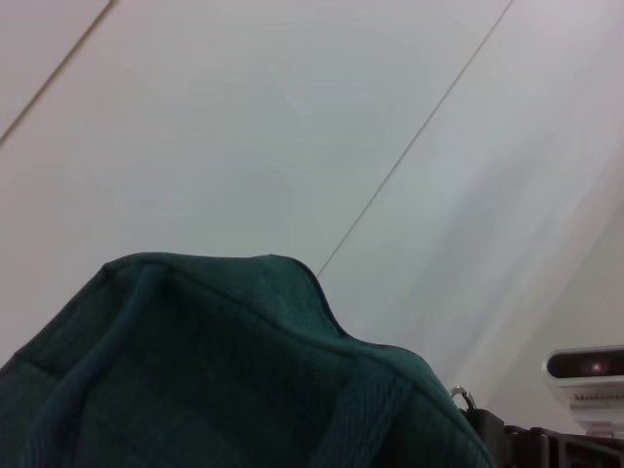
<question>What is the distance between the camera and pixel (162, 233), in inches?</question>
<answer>17.9 inches</answer>
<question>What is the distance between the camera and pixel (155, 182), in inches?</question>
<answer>16.9 inches</answer>
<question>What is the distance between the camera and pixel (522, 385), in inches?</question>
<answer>59.7 inches</answer>
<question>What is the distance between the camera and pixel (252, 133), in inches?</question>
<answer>18.7 inches</answer>
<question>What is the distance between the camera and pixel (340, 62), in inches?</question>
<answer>20.1 inches</answer>
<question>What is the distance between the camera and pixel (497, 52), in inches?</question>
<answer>27.6 inches</answer>
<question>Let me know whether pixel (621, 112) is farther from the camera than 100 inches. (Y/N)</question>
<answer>N</answer>
